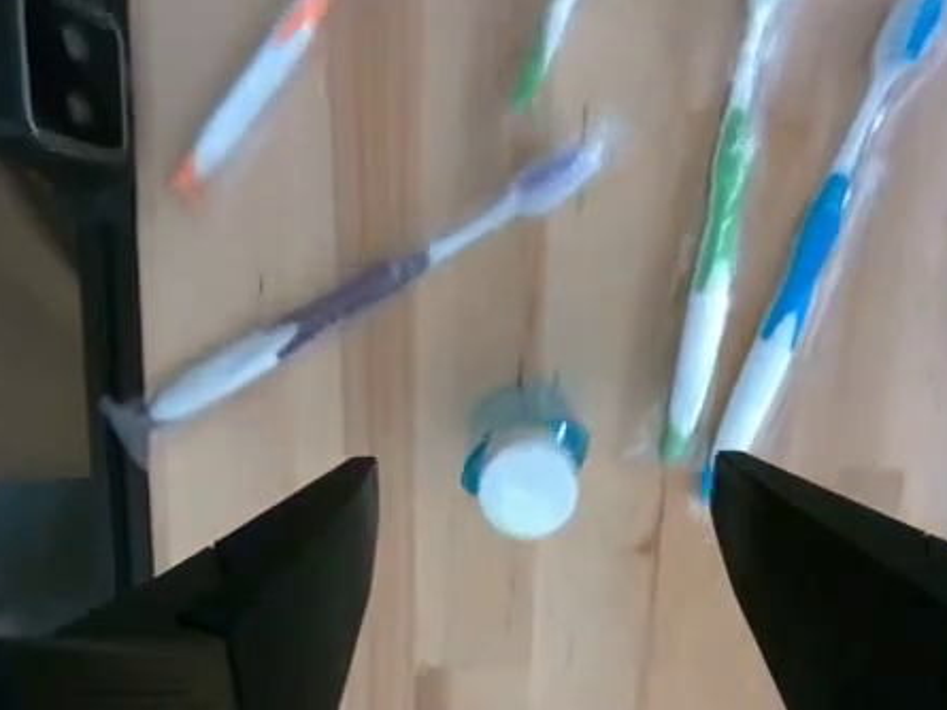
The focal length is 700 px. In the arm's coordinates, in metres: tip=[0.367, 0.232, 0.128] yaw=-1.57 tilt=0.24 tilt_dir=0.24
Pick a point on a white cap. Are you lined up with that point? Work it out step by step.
White cap: at (528, 477)
Going straight down, the gripper lands at: (552, 427)
Offset right in the picture ≈ -0.006 m
Offset up in the picture ≈ -0.010 m
Picture right, in the arm's axes = (cos(yaw), sin(yaw)) = (cos(-1.57), sin(-1.57)) = (0.001, -1.000)
Picture up, in the arm's axes = (-sin(yaw), cos(yaw)) = (1.000, 0.001)
Move = offset right × picture right + offset up × picture up = -0.006 × (0.001, -1.000) + (-0.010) × (1.000, 0.001) = (-0.010, 0.006) m
Goal = tip + move = (0.367, 0.232) + (-0.010, 0.006) = (0.357, 0.238) m
Distance to move = √((-0.010)² + 0.006²) = 0.012 m
Lined up (within 0.02 m)? 0.012 < 0.02, so yes
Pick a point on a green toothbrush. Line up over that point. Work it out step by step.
Green toothbrush: at (737, 145)
Going straight down, the gripper lands at: (552, 427)
Offset right in the picture ≈ 0.061 m
Offset up in the picture ≈ 0.078 m
Picture right, in the arm's axes = (cos(yaw), sin(yaw)) = (cos(-1.57), sin(-1.57)) = (0.001, -1.000)
Picture up, in the arm's axes = (-sin(yaw), cos(yaw)) = (1.000, 0.001)
Move = offset right × picture right + offset up × picture up = 0.061 × (0.001, -1.000) + 0.078 × (1.000, 0.001) = (0.078, -0.061) m
Goal = tip + move = (0.367, 0.232) + (0.078, -0.061) = (0.445, 0.171) m
Distance to move = √(0.078² + (-0.061)²) = 0.099 m
Already lined up (within 0.02 m)? 0.099 ≥ 0.02, so no
